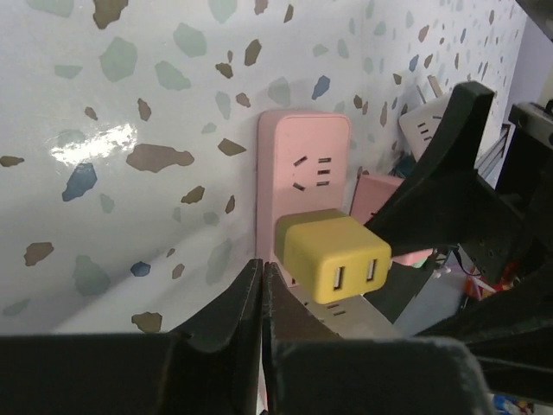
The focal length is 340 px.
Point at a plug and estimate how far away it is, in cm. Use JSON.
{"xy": [337, 259], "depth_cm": 14.4}
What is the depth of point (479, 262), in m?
0.197
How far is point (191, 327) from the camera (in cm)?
7.7
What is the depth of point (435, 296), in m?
0.618
